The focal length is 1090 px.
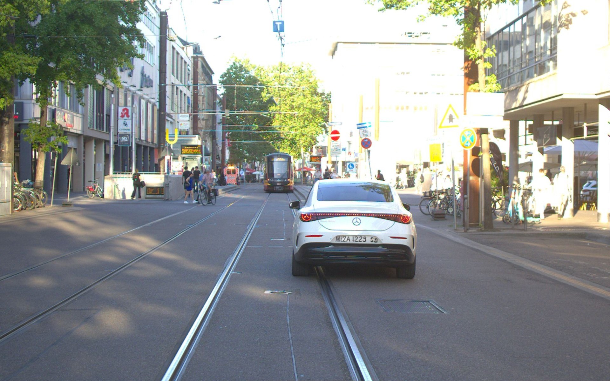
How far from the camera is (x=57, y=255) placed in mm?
20037

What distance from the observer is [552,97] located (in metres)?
35.5

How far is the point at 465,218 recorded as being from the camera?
38.2 meters

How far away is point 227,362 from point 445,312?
4330mm

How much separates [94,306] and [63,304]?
0.58 m

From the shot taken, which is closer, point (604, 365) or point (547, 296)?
point (604, 365)

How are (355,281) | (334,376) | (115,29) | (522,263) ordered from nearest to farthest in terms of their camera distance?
(334,376) < (355,281) < (522,263) < (115,29)

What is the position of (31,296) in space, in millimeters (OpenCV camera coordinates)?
(-3341, 1348, 13408)

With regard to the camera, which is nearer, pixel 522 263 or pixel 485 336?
pixel 485 336

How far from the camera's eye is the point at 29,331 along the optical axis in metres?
10.5

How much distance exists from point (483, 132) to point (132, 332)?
20.9m

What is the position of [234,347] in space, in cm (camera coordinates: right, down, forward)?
(-60, 141, 959)

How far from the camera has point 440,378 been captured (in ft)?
27.3

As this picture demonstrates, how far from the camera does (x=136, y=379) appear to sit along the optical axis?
8102mm

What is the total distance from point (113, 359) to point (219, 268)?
336 inches

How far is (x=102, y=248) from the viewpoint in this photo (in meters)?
21.9

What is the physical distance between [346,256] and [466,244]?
1081cm

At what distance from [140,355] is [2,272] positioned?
8008mm

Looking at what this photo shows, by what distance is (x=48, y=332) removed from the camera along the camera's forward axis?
10423 mm

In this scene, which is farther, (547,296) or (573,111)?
(573,111)

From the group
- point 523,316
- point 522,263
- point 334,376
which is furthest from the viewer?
point 522,263

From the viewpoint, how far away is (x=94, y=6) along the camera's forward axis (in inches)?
1533

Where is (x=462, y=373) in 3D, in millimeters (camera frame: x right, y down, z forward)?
(1245, 1455, 8511)
